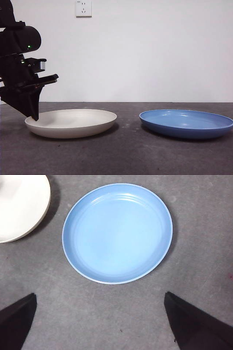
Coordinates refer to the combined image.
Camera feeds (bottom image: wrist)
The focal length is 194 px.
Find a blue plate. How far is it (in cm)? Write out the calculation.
Pixel: (116, 233)
Opposite edges: (66, 259), (167, 208)
Span in pixels = √((167 - 66)² + (259 - 208)²) = 113 px
Physical span ≈ 20.1 cm
Distance from the camera = focal length × physical span / span in pixels = 194 × 20.1 / 113 = 34.5 cm
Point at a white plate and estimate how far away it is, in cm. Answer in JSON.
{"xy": [7, 202], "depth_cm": 45.8}
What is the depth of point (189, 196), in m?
0.371
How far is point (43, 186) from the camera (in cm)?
43.2
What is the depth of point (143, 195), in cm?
37.2
